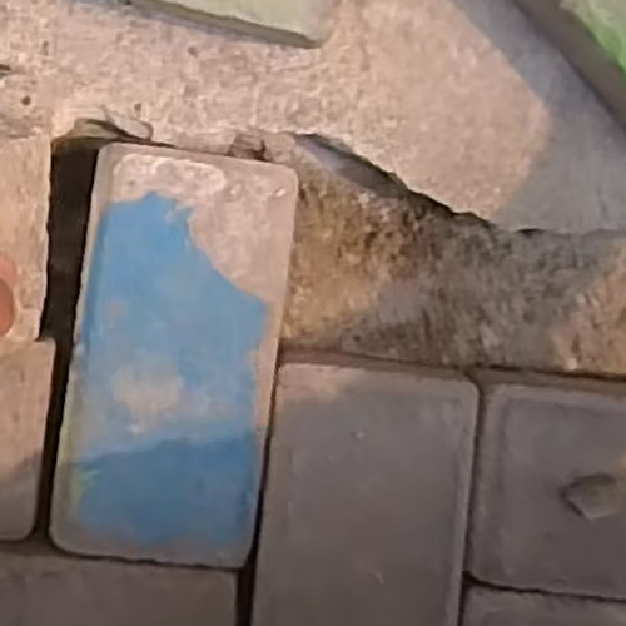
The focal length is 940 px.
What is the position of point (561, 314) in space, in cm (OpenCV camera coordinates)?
(14.4, 0.0, 55.3)

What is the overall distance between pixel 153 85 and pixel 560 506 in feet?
0.99

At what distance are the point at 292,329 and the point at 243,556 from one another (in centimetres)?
12.4

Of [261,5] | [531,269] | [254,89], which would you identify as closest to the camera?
[261,5]

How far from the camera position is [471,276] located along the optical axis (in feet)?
1.77

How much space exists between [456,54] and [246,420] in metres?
0.22

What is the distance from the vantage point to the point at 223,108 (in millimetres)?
475

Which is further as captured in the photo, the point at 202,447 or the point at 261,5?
the point at 202,447

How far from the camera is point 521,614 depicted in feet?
1.68

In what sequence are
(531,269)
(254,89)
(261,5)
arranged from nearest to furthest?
(261,5), (254,89), (531,269)

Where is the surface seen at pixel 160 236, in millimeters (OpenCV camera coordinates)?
(-78, -40, 479)

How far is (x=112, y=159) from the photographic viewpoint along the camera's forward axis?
0.48 meters

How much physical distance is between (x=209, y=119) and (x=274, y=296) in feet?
0.32

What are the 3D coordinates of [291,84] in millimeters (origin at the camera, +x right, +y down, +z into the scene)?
(-11, -118, 473)

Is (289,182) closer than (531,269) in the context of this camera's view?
Yes

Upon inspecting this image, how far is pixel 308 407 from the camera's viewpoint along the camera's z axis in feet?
1.60

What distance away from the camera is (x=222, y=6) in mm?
405

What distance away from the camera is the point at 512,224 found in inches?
19.68

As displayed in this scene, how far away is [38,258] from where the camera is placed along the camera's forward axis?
17.21 inches

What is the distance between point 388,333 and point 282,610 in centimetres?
15.4

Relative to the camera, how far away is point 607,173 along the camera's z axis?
0.50 meters

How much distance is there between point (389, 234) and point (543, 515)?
16.7 centimetres
